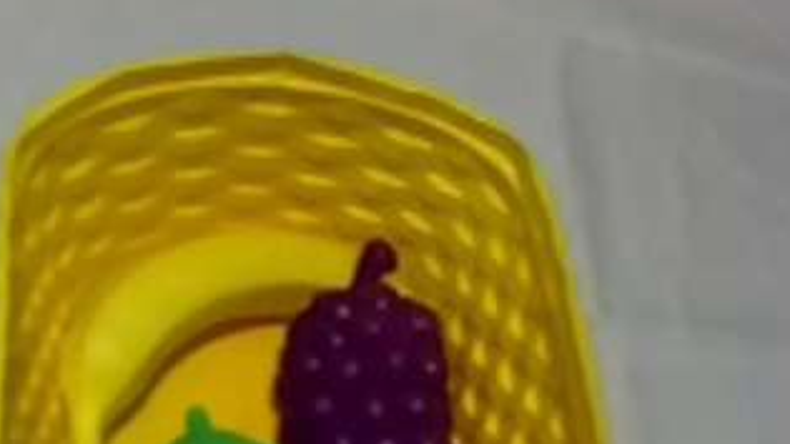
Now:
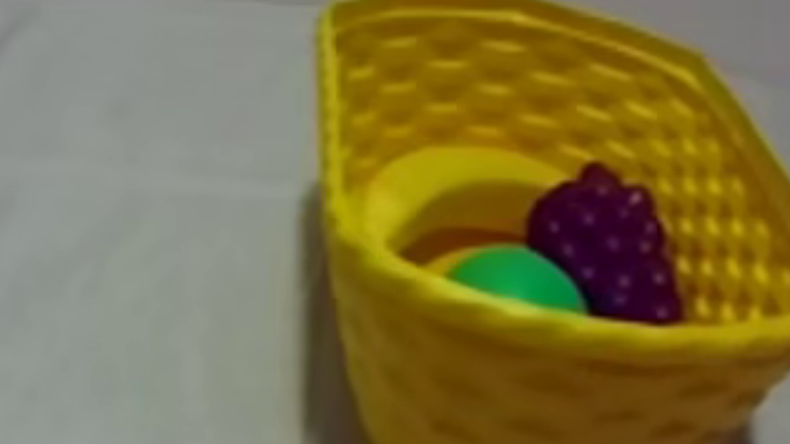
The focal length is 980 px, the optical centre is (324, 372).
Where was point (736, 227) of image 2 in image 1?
[530, 398]
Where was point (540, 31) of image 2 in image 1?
[317, 95]
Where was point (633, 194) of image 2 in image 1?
[416, 317]
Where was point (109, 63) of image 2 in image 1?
out of view
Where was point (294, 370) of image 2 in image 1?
out of view
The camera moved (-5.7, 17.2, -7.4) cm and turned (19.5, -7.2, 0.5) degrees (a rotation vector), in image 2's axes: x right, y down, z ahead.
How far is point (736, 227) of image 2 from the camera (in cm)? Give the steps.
In image 1: (530, 398)
Lens distortion: too large to triangulate
Depth ~ 36.7 cm
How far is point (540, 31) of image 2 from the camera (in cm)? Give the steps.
In image 1: (317, 95)
Lens distortion: too large to triangulate
Depth ~ 41.2 cm
